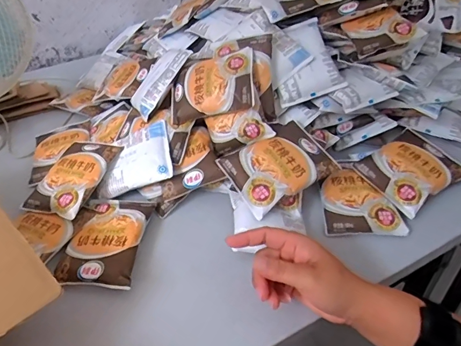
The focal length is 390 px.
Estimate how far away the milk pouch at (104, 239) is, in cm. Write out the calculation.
Edge pixels: (57, 280), (155, 204)
Physical size ≈ 15.7 cm
Apparent size = √((155 − 57)² + (280 − 204)²) = 124 px
Depth = focal length × physical size ÷ apparent size = 390 × 15.7 ÷ 124 = 49.4 cm
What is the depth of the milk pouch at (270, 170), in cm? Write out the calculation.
Edge pixels: (238, 191), (316, 141)
Physical size ≈ 12.5 cm
Apparent size = √((316 − 238)² + (191 − 141)²) = 93 px
Depth = focal length × physical size ÷ apparent size = 390 × 12.5 ÷ 93 = 52.4 cm
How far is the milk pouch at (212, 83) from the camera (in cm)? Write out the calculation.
Edge pixels: (171, 97), (252, 78)
Physical size ≈ 12.4 cm
Apparent size = √((252 − 171)² + (97 − 78)²) = 83 px
Depth = focal length × physical size ÷ apparent size = 390 × 12.4 ÷ 83 = 58.3 cm
